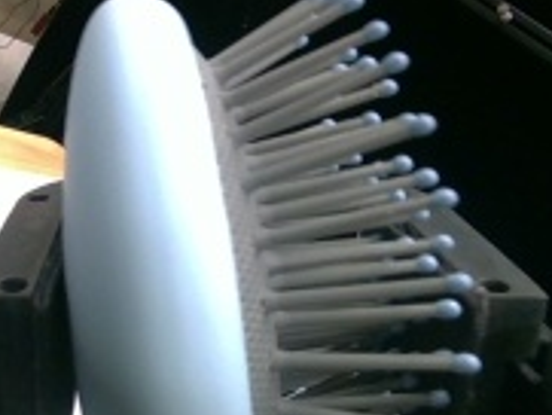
Prompt: Depth to pixel 452,86, please. Write numbers in words.
Response: one hundred twenty-one centimetres

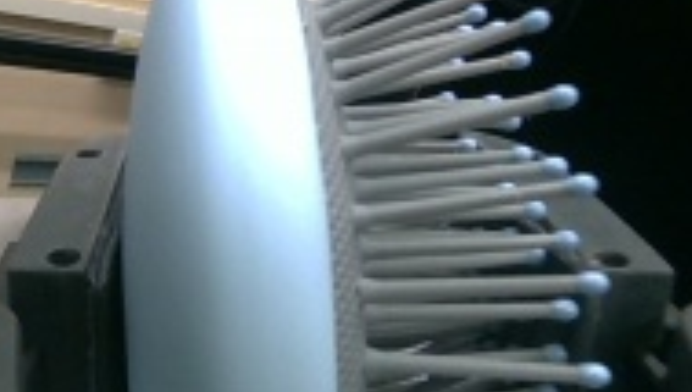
Prompt: Depth to pixel 375,148, please. Write numbers in words.
Response: ten centimetres

